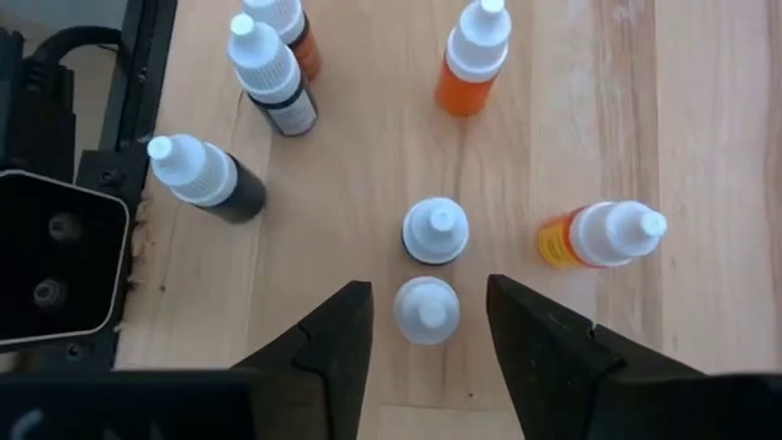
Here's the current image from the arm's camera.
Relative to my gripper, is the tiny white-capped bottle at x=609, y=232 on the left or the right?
right

